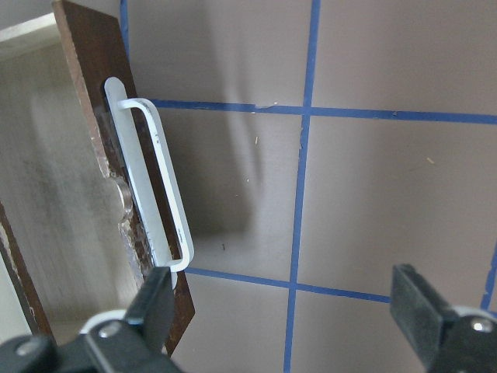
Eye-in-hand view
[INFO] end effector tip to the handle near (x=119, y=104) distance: 23.1 centimeters
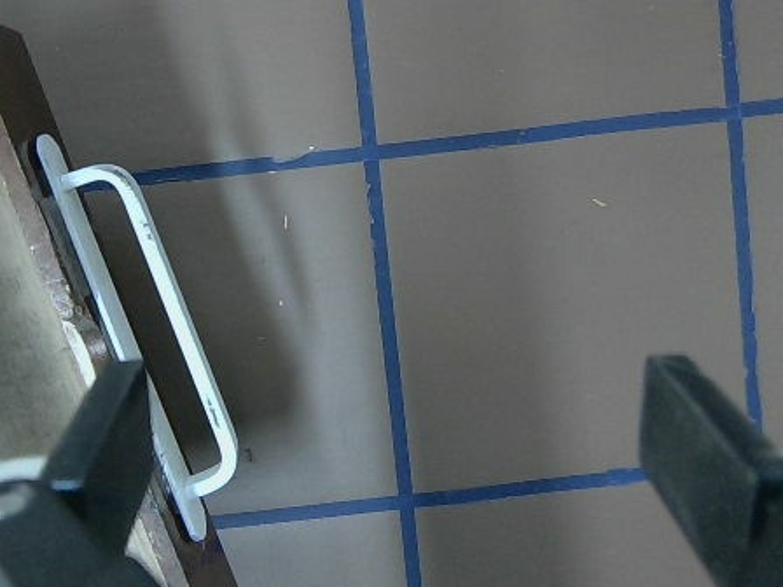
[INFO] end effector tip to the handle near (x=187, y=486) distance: 27.5 centimeters
